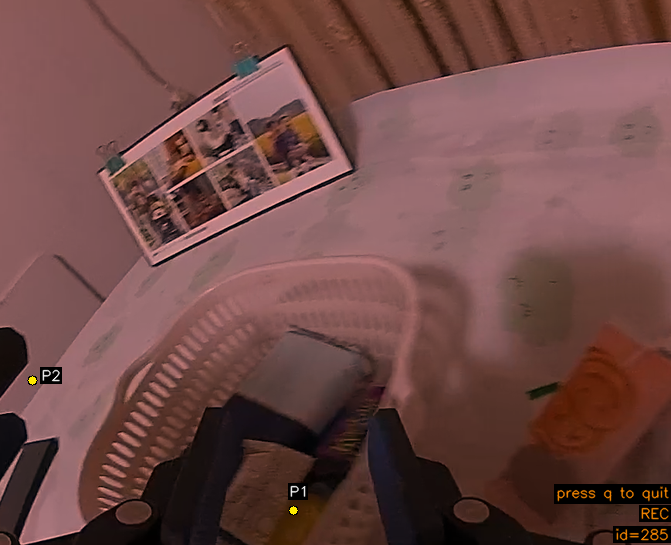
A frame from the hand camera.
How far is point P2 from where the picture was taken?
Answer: 86.1 centimetres.
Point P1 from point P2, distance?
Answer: 94.9 centimetres.
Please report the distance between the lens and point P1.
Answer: 17.3 centimetres.
